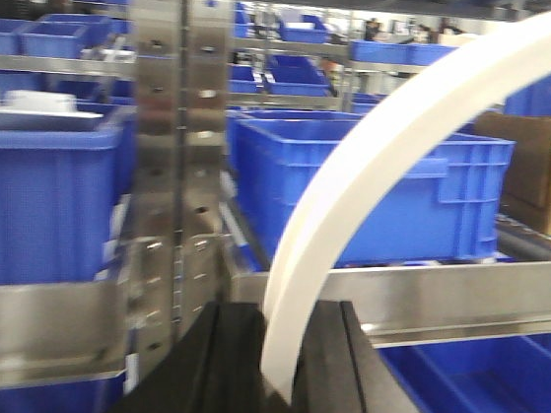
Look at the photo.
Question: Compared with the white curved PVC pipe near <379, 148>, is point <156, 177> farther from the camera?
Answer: Yes

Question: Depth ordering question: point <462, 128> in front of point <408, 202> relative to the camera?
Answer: No

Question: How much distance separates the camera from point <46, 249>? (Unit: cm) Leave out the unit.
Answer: 47.7

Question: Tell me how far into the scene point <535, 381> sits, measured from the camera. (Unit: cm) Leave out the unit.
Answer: 120.1

